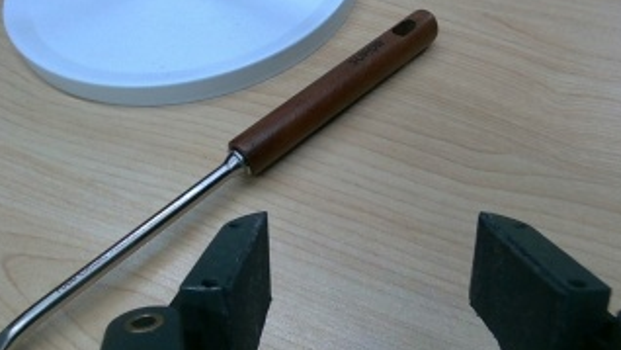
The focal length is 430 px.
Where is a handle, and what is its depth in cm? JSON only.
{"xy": [270, 137], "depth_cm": 17.6}
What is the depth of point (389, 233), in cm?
16.7
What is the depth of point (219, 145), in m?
0.195
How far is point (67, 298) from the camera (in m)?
0.152
